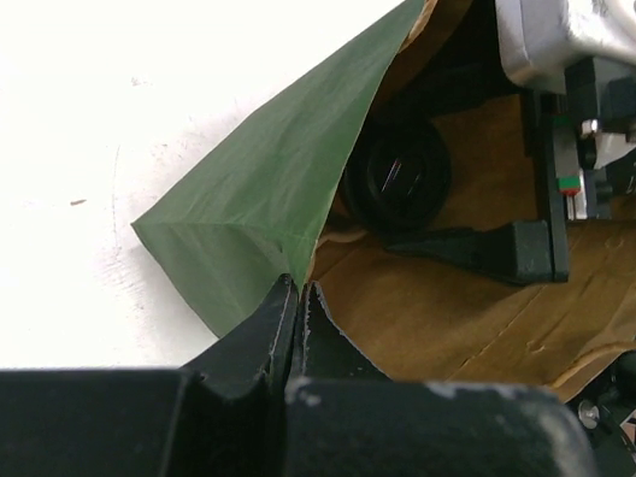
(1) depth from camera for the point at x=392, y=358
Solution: About 0.243 m.
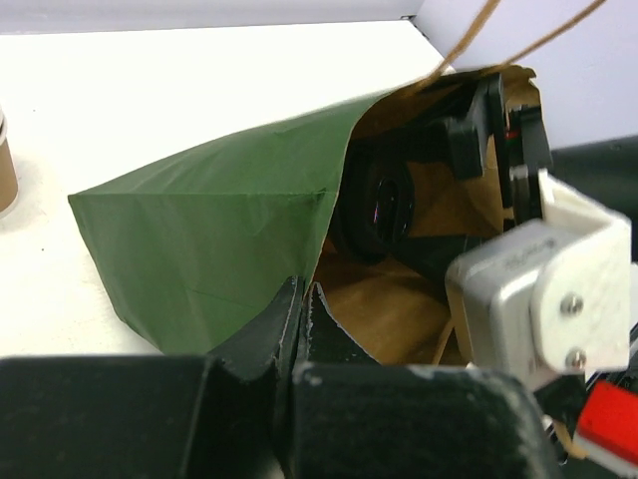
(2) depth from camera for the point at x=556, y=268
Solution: About 0.102 m.
